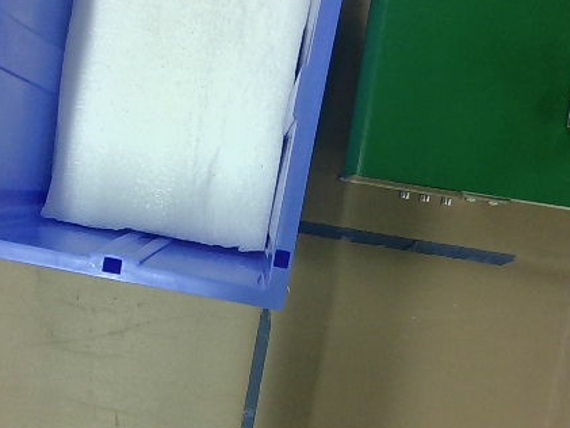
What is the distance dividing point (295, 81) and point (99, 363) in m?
0.27

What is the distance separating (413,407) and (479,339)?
75 millimetres

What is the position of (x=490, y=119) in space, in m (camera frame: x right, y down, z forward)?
(0.135, -0.062, 0.425)

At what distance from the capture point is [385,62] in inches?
16.55

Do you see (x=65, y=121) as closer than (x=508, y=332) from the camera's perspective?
Yes

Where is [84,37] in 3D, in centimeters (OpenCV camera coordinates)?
(-14.5, -12.8, 44.9)

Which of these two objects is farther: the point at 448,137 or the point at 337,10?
the point at 448,137

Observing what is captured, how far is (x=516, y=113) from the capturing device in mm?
426

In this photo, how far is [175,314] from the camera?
49.4 cm

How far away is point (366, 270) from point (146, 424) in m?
0.22

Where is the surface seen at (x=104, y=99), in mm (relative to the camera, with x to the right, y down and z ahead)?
(-131, -84, 451)

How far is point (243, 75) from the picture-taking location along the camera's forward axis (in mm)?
456

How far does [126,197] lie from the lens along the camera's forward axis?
45.5cm

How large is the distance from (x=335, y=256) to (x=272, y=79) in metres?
0.14

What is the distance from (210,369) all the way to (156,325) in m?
0.06

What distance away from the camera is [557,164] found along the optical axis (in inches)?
16.88

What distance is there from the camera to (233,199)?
46.0 cm

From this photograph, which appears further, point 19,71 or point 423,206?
point 423,206

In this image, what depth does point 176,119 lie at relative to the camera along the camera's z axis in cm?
45.5

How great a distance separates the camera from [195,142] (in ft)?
1.50

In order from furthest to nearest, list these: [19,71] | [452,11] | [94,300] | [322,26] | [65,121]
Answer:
[94,300]
[65,121]
[452,11]
[19,71]
[322,26]

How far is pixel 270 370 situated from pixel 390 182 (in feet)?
0.61

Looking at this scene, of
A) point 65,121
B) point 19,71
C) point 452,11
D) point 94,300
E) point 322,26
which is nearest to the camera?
point 322,26
